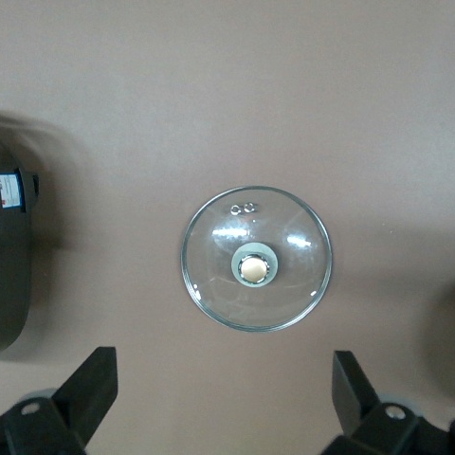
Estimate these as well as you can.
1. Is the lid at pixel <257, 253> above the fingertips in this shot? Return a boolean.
true
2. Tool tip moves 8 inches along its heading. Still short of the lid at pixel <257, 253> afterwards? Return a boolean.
true
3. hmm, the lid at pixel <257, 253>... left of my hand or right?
right
